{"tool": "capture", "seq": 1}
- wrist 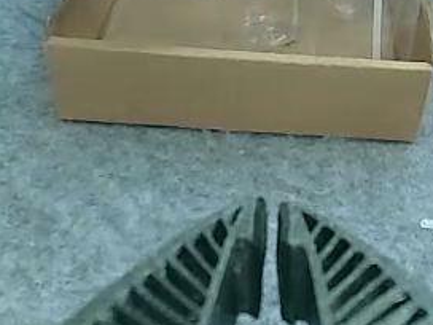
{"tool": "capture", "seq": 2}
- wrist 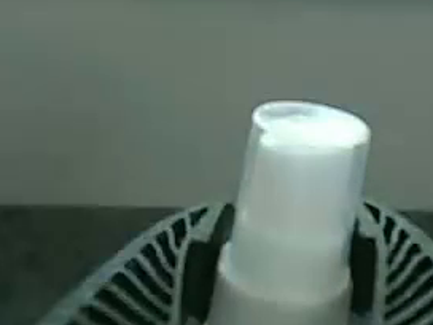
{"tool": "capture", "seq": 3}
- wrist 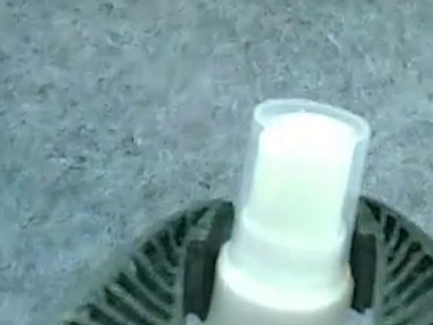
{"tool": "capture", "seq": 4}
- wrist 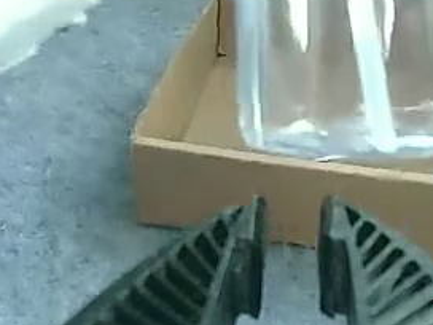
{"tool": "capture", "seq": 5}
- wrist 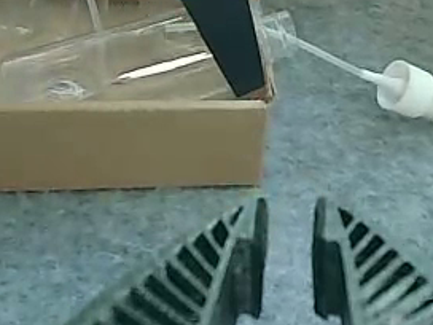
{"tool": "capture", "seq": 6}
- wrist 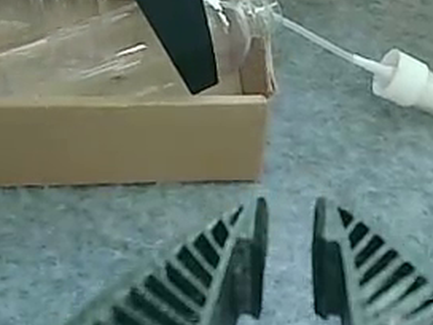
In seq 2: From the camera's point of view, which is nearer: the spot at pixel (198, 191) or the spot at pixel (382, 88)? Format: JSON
{"estimate": "spot at pixel (382, 88)"}
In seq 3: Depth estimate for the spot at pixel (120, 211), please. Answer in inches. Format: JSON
{"estimate_in": 10.4}
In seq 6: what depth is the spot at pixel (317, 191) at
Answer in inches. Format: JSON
{"estimate_in": 11.3}
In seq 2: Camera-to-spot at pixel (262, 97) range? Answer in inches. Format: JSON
{"estimate_in": 22.0}
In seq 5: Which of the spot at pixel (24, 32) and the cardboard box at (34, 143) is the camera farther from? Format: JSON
{"estimate": "spot at pixel (24, 32)"}
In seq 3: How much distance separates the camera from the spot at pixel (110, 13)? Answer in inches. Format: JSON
{"estimate_in": 11.5}
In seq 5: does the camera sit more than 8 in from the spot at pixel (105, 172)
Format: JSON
{"estimate": true}
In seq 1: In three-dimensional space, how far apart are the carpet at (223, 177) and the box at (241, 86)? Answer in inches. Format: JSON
{"estimate_in": 1.4}
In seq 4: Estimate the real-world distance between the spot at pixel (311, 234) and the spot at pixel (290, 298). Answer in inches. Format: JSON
{"estimate_in": 1.1}
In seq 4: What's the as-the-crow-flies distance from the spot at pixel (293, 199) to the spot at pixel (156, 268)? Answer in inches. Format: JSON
{"estimate_in": 6.9}
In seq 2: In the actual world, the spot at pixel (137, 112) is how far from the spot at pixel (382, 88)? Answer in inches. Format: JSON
{"estimate_in": 7.7}
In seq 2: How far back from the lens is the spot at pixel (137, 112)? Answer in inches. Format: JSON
{"estimate_in": 22.9}
